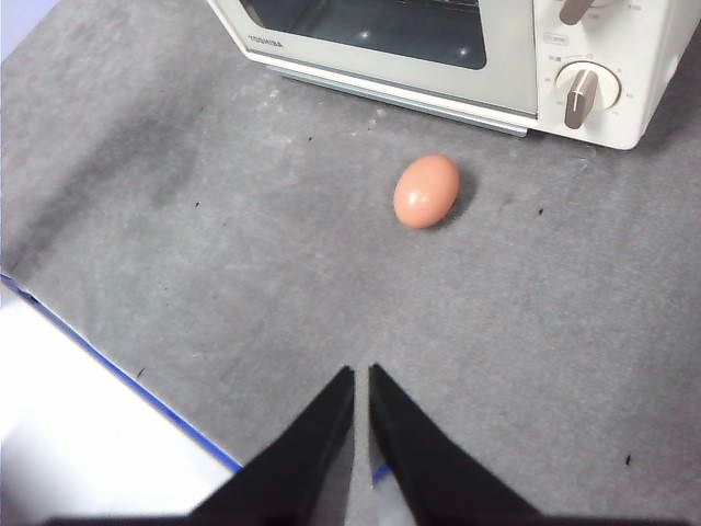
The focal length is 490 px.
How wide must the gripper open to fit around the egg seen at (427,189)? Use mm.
43 millimetres.
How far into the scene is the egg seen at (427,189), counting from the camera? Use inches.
13.7 inches.
